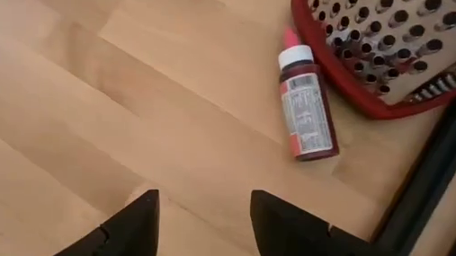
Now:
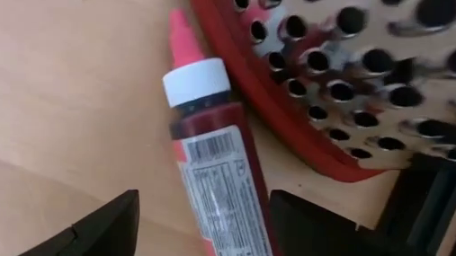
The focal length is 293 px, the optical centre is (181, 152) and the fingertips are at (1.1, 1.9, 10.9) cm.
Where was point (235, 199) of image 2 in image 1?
[311, 107]
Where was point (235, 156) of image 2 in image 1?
[313, 87]
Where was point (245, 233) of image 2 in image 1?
[315, 124]
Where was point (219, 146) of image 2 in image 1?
[305, 81]
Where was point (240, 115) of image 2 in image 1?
[318, 70]
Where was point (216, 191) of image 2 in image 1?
[301, 103]
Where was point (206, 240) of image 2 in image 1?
[293, 134]
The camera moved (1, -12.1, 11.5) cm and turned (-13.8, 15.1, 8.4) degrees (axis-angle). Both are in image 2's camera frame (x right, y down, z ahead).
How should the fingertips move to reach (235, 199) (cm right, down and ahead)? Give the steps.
In image 1: (311, 107)
Lens distortion: small
Without the rotation = (311, 107) rotated by (13.8, -15.1, -8.4) degrees = (220, 23)
Disparity in y = 23 − 199 = -176 px
Pixels from centre = 23 − 152 = -129 px
Depth = (focal length × move down − pixels from centre × move ahead) / disparity = (293 × (-12.1) − (-129) × 11.5) / (-176) = (-3545.3 − (-1483.5)) / (-176) = -2061.8 / (-176) = 11.7 cm
Right of the camera = (x − centre x) × depth / focal length = (235 − 181) × 11.7 / 293 = 2.2 cm
Down from the camera = (y − centre y) × depth / focal length = (199 − 152) × 11.7 / 293 = 1.9 cm
Offset = (right, down, depth) − fingertips = (2.2, 1.9, 11.7) − (1.1, 1.9, 10.9) = (1.1, 0.0, 0.8) cm
Is that point where the fingertips would close? maybe
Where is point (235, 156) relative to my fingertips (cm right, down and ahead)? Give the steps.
In image 1: (313, 87)
Lens distortion: small
Without the rotation = (313, 87) rotated by (13.8, -15.1, -8.4) degrees = (220, 2)
Disparity in y = 2 − 156 = -154 px
Pixels from centre = 2 − 152 = -150 px
Depth = (focal length × move down − pixels from centre × move ahead) / disparity = (293 × (-12.1) − (-150) × 11.5) / (-154) = (-3545.3 − (-1725)) / (-154) = -1820.3 / (-154) = 11.8 cm
Right of the camera = (x − centre x) × depth / focal length = (235 − 181) × 11.8 / 293 = 2.2 cm
Down from the camera = (y − centre y) × depth / focal length = (156 − 152) × 11.8 / 293 = 0.2 cm
Offset = (right, down, depth) − fingertips = (2.2, 0.2, 11.8) − (1.1, 1.9, 10.9) = (1.1, -1.7, 0.9) cm
Is that point where the fingertips would close? no
